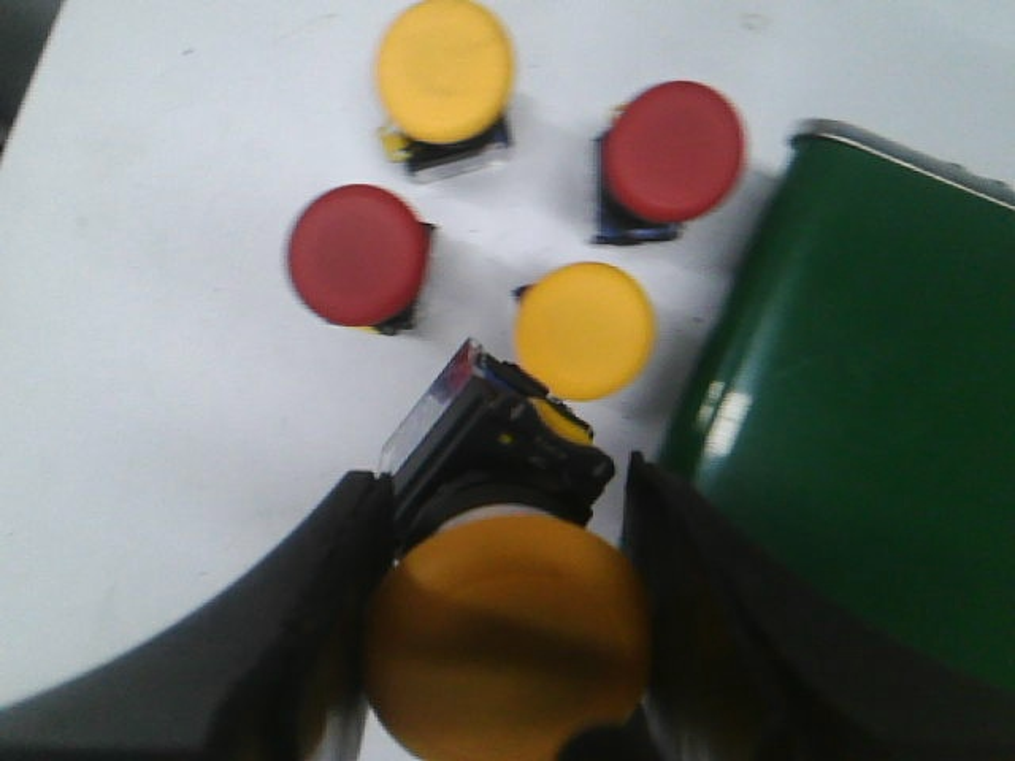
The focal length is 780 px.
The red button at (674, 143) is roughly 39 mm across.
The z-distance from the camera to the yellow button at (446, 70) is 209 mm.
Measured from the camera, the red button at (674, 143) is 208 mm away.
